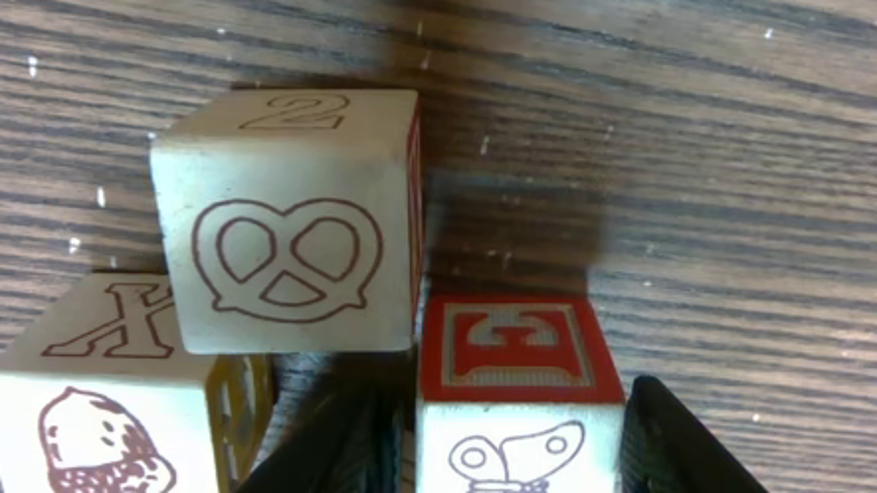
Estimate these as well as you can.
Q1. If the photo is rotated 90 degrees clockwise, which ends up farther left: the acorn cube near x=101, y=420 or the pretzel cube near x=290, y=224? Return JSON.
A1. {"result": "the acorn cube"}

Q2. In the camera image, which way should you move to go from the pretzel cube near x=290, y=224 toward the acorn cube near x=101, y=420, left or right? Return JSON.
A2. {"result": "left"}

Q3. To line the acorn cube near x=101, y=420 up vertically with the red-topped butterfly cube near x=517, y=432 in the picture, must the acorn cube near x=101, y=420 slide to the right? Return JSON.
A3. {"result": "yes"}

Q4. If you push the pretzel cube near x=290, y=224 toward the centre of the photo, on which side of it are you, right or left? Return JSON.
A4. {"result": "left"}

